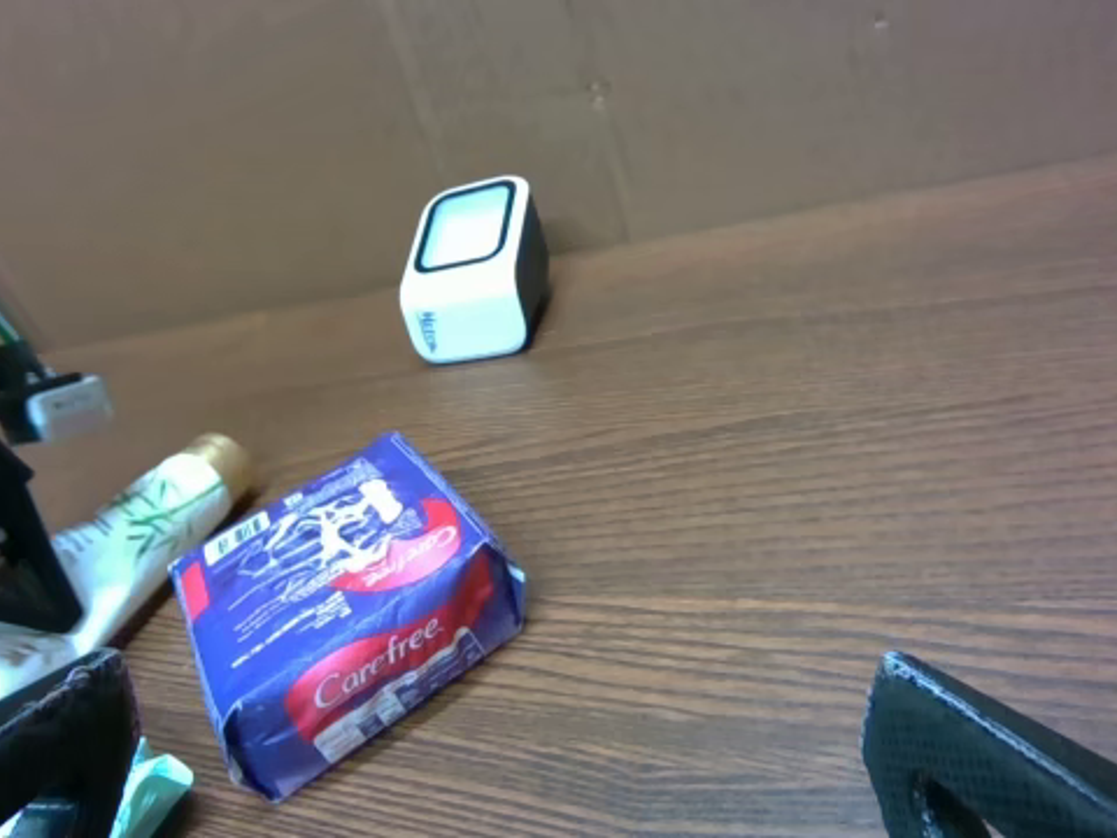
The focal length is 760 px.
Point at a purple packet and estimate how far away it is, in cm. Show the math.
Position in the image: (350, 594)
Edge pixels: (205, 697), (474, 513)
Span in the image = sqrt((474 - 205)^2 + (697 - 513)^2) = 326 px
Actual span ≈ 12.2 cm
Depth = focal length * actual span / span in the image = 760 * 12.2 / 326 = 28.4 cm
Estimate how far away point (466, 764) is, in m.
0.281
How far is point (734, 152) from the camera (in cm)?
56.9
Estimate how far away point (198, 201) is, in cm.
76.5
